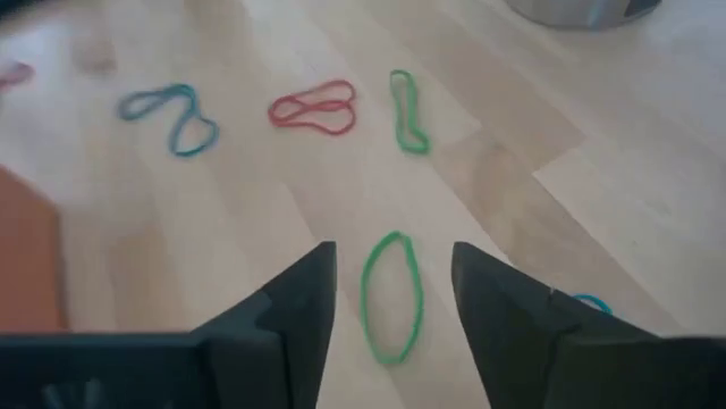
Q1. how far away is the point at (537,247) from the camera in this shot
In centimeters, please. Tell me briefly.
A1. The depth of the point at (537,247) is 21.3 cm.

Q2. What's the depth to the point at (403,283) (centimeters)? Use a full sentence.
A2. From the lens, the point at (403,283) is about 21.9 cm away.

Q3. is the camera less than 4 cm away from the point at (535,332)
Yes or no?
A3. No.

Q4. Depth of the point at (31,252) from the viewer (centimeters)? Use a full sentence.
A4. From where the picture was taken, the point at (31,252) is about 24.4 cm away.

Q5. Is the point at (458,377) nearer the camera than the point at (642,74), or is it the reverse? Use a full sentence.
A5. Comparing the point at (458,377) with the point at (642,74), the nearer to the camera is the point at (458,377).

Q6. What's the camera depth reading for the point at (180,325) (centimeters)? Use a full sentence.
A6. Looking through the camera, the point at (180,325) is about 23.2 cm away.

